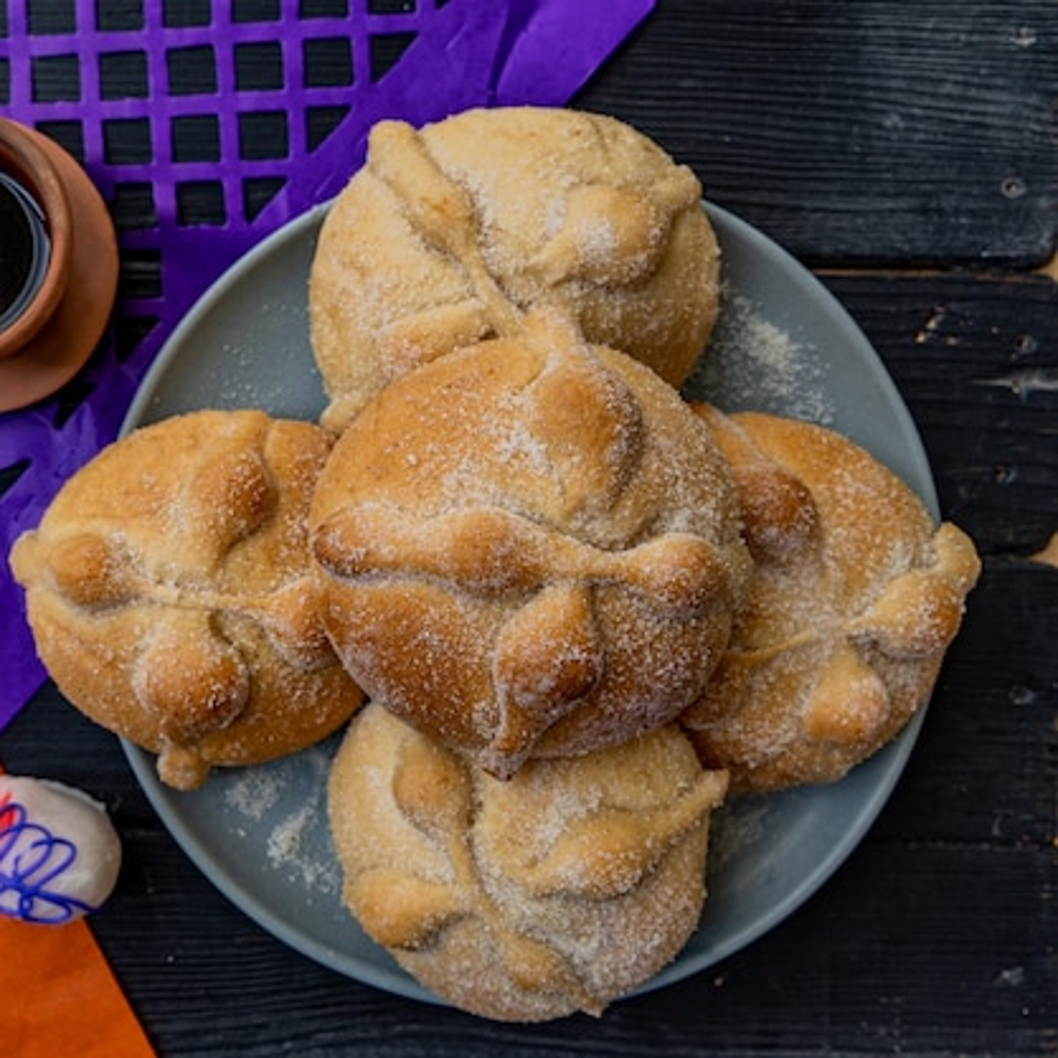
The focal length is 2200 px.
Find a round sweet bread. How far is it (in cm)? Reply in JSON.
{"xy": [529, 546], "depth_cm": 57.2}
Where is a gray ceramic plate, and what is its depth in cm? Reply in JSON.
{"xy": [734, 376], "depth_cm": 67.9}
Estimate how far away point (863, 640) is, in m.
0.63
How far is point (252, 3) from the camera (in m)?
0.73
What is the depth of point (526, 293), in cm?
62.1
